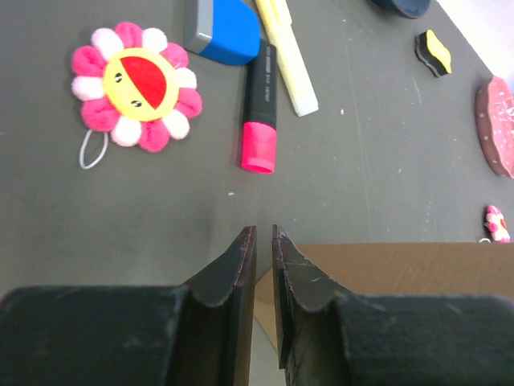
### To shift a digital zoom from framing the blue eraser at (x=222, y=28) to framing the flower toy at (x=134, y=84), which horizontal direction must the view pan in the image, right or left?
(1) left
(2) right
1

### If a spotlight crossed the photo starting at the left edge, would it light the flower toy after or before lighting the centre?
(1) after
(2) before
2

